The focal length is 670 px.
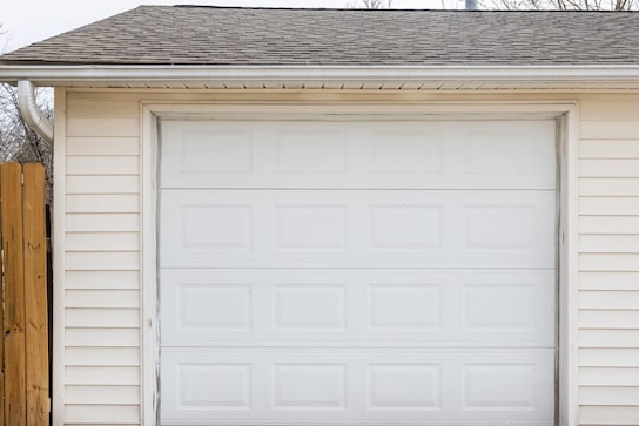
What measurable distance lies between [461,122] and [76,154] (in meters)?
2.60

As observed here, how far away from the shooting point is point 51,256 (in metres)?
4.47

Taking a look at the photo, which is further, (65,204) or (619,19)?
(619,19)

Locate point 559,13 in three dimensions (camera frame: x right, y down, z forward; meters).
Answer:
(2.17, -1.80, 6.10)

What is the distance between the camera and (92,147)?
175 inches

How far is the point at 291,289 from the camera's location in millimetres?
4611

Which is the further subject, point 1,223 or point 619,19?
point 619,19

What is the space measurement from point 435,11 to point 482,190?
7.49 ft

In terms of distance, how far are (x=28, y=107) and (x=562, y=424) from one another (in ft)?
13.3

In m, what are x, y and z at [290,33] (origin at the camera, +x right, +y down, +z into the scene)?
(-0.22, -1.37, 5.12)

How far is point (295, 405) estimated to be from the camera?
4.60m

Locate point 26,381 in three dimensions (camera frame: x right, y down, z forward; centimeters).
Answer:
(-191, 110, 433)

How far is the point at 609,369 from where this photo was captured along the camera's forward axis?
4.48 m

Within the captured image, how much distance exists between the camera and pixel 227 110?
4522mm

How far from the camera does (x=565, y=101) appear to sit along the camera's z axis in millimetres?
4512

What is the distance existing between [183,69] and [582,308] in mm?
3020

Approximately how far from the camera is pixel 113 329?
14.6 ft

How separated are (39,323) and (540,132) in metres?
3.59

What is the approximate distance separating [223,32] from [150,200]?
147 centimetres

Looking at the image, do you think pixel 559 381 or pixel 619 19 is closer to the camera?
pixel 559 381

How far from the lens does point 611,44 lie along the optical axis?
4.81 metres
